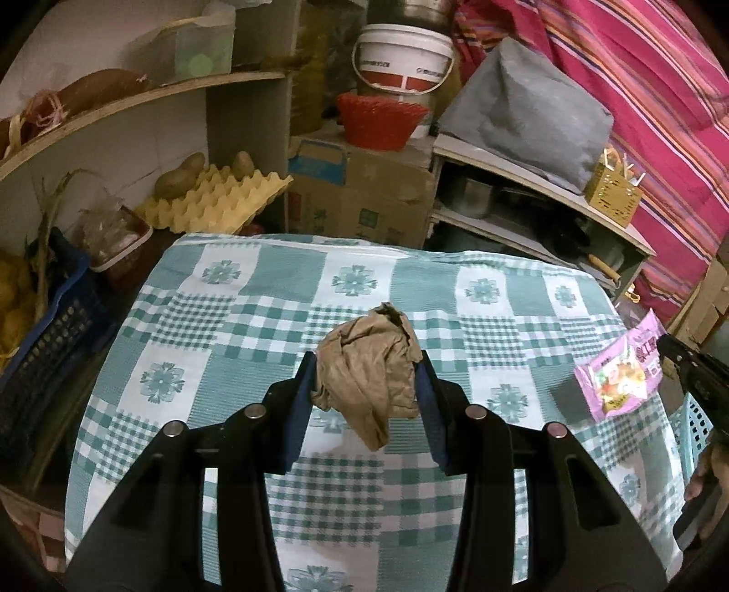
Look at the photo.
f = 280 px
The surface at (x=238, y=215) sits 48.3 centimeters from the camera.
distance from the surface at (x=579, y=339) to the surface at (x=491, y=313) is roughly 14.3 centimeters
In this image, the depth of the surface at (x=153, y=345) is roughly 21.6 centimeters.
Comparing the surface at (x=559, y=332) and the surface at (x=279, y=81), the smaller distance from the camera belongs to the surface at (x=559, y=332).
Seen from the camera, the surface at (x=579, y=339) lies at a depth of 29.0 centimeters.
